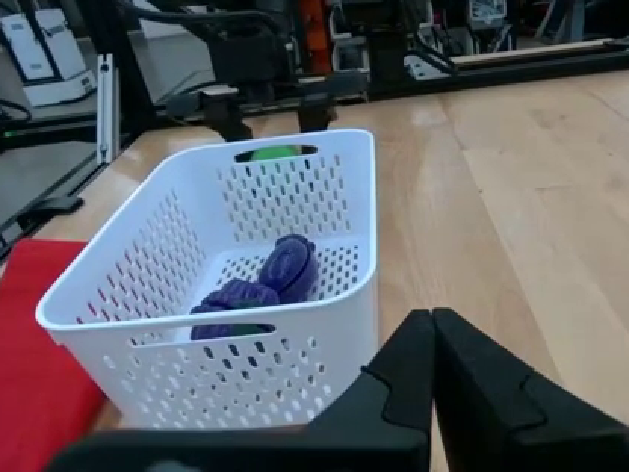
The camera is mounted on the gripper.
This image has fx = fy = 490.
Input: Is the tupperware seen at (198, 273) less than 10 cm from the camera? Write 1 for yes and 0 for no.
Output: 0
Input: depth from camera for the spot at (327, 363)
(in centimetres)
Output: 21.7 cm
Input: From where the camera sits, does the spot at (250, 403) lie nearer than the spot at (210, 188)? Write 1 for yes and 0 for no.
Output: 1
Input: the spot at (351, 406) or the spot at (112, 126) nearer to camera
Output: The spot at (351, 406)
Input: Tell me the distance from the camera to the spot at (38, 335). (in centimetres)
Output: 32.6 cm
